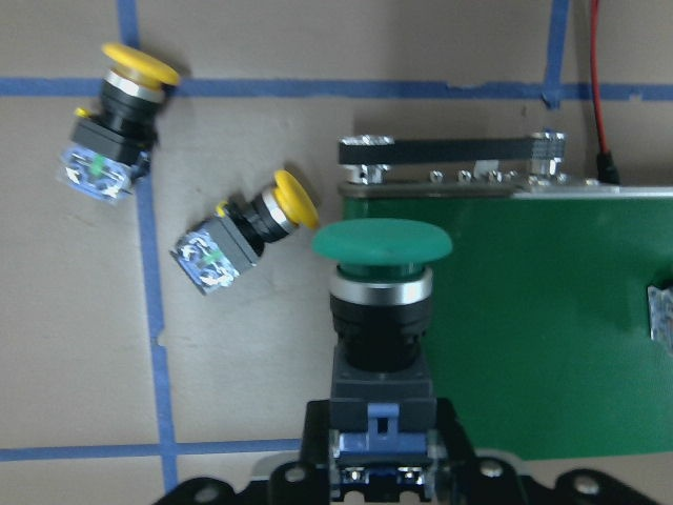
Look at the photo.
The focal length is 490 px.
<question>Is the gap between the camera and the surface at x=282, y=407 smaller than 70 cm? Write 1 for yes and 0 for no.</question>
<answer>1</answer>
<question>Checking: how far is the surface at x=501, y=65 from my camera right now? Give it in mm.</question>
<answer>Around 281 mm.</answer>
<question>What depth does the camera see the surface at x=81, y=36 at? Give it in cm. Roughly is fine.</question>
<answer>Around 26 cm.</answer>
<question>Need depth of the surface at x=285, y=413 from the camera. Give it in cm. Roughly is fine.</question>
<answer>Around 34 cm.</answer>
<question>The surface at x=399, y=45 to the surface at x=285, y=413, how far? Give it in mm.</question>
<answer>Around 246 mm.</answer>
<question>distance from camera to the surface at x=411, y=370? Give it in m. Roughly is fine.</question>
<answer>Around 0.14 m.</answer>
